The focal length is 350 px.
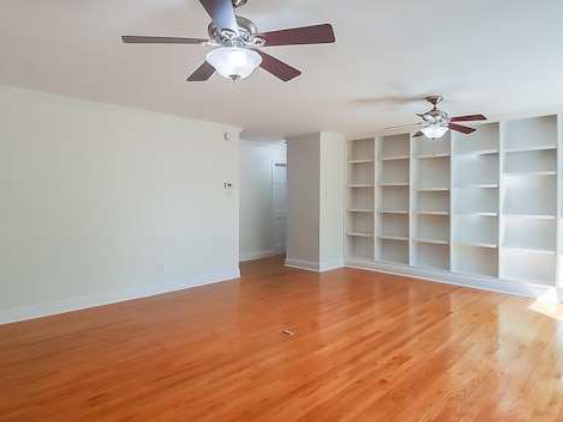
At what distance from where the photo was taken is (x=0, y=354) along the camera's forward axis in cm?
294

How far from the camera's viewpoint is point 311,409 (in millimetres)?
2092

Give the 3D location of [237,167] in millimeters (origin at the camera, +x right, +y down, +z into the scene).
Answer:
(-694, -681, 5613)

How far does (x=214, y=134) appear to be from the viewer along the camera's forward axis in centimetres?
530

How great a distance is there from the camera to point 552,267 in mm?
4590

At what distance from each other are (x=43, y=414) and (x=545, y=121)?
237 inches

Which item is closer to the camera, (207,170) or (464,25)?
(464,25)

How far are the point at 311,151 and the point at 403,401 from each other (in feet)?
15.1

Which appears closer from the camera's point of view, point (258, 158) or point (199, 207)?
point (199, 207)

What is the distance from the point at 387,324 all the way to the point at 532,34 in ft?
8.83

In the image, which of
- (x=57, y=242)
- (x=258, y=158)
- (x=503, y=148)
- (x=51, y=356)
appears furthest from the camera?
(x=258, y=158)

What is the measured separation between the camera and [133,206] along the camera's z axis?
4508 millimetres

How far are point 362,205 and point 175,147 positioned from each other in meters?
3.44

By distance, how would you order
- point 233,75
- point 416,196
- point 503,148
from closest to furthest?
point 233,75 → point 503,148 → point 416,196

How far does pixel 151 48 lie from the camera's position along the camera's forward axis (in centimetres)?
262

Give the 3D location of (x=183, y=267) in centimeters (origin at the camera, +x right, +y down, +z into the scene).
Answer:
(-137, 79, 499)

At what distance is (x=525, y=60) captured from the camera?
2.72m

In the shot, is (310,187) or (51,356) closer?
(51,356)

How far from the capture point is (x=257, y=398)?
2.23m

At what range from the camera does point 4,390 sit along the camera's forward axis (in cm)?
240

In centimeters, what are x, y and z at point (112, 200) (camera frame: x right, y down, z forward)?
(-203, -13, 434)

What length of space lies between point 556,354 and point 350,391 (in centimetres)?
185

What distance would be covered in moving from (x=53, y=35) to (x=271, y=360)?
2.79 m
